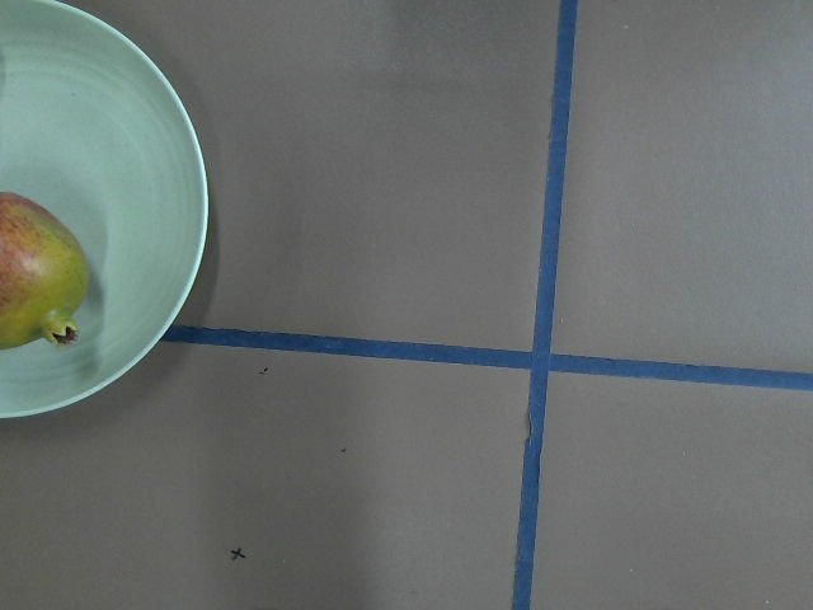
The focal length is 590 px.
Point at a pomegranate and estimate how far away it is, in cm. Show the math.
Pixel: (32, 275)
Endpoints: (44, 209), (44, 337)
Size in pixels = 337 − 209 = 128 px
Physical size ≈ 6.7 cm
Distance = focal length × physical size / size in pixels = 590 × 6.7 / 128 = 30.9 cm
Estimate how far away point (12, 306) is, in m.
0.279
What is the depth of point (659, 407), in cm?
34.3
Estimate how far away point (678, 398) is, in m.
0.343
